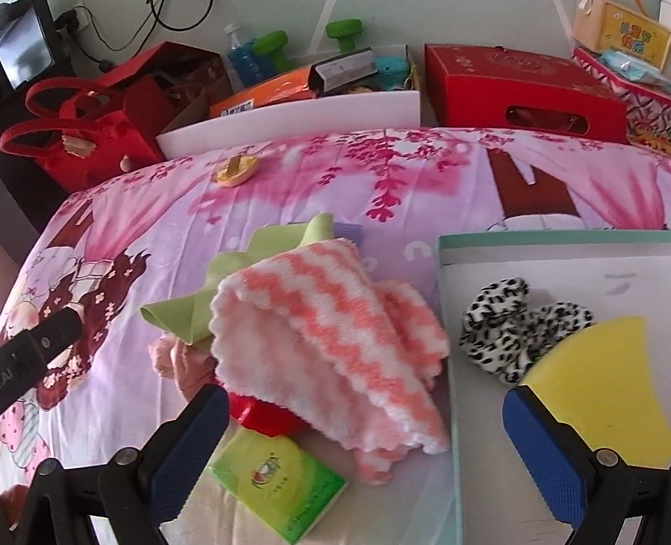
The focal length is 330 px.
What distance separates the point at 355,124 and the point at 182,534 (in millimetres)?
465

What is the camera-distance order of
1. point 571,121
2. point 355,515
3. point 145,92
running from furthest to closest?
point 145,92 > point 571,121 > point 355,515

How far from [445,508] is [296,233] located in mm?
206

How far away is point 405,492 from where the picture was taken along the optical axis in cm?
14.7

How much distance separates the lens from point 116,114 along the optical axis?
381 mm

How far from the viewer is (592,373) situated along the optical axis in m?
0.113

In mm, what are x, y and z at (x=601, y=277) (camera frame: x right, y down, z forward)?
(206, 1, 197)

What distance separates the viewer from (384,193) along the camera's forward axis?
0.992 ft

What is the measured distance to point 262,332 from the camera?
0.149 m

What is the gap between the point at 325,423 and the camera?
0.497 ft

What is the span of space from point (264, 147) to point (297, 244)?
0.231 m

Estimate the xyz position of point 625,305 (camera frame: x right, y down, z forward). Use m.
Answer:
(0.217, 0.022, 0.177)

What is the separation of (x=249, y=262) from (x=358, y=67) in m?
0.397

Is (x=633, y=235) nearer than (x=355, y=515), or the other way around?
(x=355, y=515)

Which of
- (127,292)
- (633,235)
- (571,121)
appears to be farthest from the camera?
(571,121)

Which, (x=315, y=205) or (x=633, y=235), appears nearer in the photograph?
(x=633, y=235)

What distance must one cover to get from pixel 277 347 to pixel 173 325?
2.34 inches

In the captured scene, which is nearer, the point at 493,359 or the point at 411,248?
the point at 493,359

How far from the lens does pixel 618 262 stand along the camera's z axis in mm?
201

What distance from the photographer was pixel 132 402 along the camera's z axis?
0.674 feet

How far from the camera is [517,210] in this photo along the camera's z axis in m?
0.263

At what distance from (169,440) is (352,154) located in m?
0.338

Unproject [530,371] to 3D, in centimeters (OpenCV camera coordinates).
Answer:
(9.3, 4.7, 13.4)
